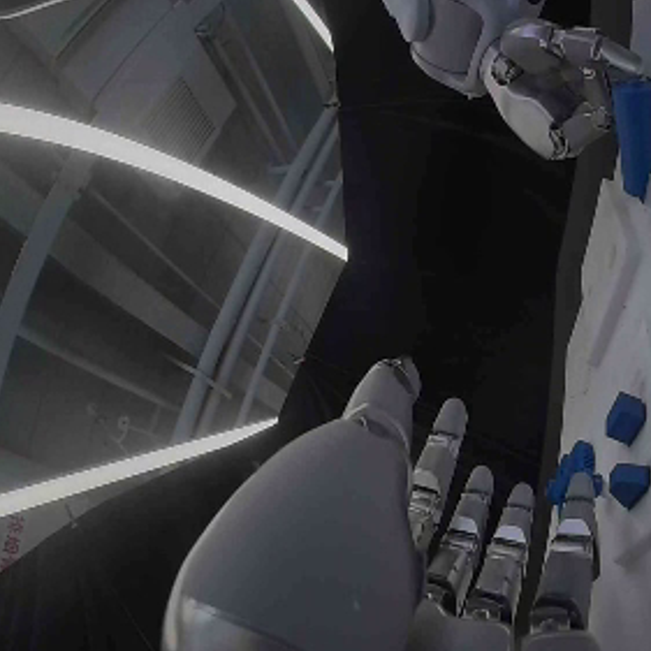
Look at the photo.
How much distance separates the camera from the spot at <506, 211>, in meters?
1.09 m
How much distance separates the camera from the spot at <165, 225>, in meters?
2.25 m
How much distance separates the camera from the spot at <573, 434>, in meters?
0.23 m
